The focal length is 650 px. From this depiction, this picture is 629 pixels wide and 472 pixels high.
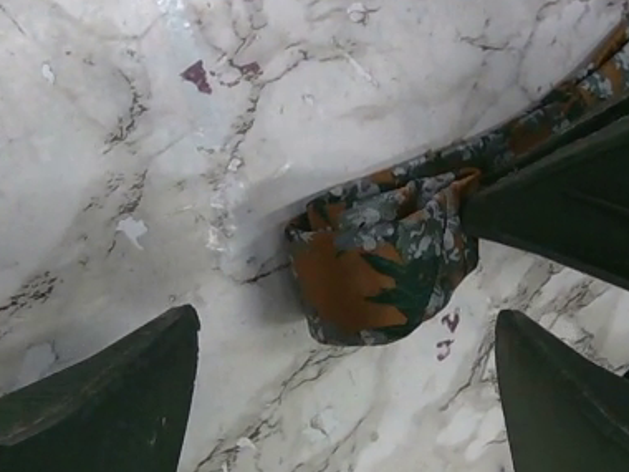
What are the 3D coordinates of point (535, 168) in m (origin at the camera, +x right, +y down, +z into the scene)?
(0.070, -0.022, 0.201)

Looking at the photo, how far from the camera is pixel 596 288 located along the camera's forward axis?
0.32 metres

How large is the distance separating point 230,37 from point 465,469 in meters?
0.20

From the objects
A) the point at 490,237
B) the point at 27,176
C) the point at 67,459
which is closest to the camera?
the point at 67,459

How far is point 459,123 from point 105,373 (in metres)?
0.18

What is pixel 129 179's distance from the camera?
0.18 meters

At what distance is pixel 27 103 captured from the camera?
162 mm

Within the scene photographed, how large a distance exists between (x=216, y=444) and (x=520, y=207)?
0.12 m

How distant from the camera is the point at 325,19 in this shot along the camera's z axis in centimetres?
20.7

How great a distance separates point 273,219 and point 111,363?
0.327 ft

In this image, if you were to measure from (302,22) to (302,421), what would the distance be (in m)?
0.13

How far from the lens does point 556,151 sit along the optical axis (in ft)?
0.66

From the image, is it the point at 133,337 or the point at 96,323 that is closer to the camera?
the point at 133,337

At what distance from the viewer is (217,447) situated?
0.20 m

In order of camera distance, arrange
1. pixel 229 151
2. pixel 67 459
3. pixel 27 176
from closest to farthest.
pixel 67 459 < pixel 27 176 < pixel 229 151

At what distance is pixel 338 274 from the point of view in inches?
7.13

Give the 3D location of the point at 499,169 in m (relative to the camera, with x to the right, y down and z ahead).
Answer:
(0.067, -0.024, 0.231)

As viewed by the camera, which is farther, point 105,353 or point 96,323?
point 96,323

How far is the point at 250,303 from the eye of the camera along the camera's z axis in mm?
203

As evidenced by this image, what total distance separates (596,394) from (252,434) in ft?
0.46

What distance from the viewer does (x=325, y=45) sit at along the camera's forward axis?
0.21 metres

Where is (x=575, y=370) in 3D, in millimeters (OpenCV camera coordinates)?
(42, 21, 100)

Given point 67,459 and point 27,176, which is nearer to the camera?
point 67,459
